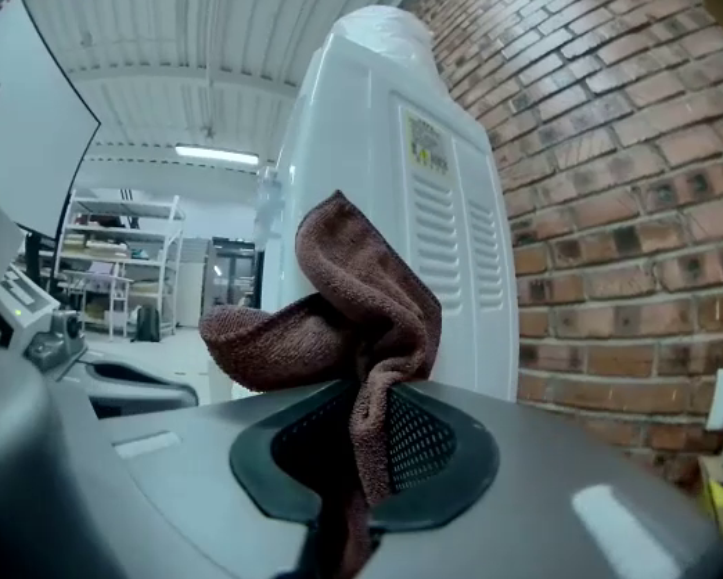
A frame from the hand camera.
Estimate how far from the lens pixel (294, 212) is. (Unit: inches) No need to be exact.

approximately 4 in

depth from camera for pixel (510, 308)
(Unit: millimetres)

approximately 220 mm

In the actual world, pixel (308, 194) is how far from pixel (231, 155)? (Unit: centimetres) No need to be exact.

approximately 332 cm

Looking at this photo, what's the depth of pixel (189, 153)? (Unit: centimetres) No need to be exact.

approximately 205 cm

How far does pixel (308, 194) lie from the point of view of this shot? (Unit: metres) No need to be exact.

approximately 0.11 m

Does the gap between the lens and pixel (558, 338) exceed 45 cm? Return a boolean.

false

